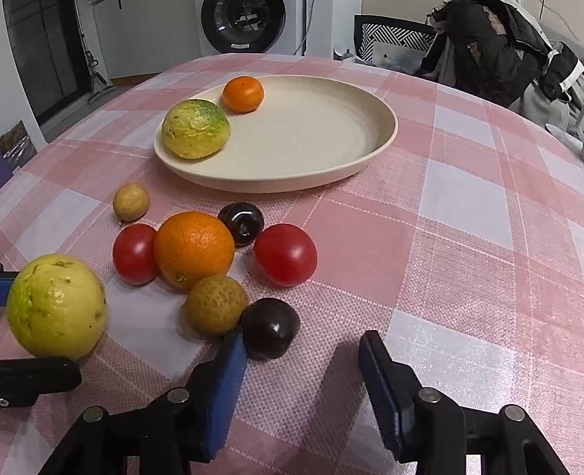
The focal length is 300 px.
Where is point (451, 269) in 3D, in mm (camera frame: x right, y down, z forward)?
(92, 17, 154)

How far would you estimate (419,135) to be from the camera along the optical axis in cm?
26.2

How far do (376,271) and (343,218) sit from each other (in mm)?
44

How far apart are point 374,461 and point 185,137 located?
0.740ft

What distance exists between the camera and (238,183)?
0.570 ft

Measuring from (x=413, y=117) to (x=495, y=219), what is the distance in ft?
0.526

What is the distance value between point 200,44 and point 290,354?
84.47 inches

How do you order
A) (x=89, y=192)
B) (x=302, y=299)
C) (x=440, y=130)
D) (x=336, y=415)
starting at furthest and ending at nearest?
(x=440, y=130)
(x=89, y=192)
(x=302, y=299)
(x=336, y=415)

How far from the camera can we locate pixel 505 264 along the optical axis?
0.155 metres

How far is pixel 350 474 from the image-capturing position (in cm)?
8.8

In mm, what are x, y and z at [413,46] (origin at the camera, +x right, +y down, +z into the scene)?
(952, -1573, 1907)

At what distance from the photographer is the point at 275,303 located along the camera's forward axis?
12.0 centimetres

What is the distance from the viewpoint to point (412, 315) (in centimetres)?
13.7

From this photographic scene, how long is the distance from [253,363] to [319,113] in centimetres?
24.1

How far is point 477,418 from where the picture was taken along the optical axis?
0.191 feet

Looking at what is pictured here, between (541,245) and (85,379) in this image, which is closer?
(85,379)

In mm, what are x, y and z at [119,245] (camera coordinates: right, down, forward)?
(-91, 2, 138)

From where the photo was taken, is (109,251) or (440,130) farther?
(440,130)

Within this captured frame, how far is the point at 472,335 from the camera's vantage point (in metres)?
0.126

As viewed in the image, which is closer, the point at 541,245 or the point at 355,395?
the point at 355,395

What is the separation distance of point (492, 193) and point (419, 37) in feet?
7.940

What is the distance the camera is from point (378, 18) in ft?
6.110

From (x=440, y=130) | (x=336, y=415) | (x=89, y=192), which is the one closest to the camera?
(x=336, y=415)
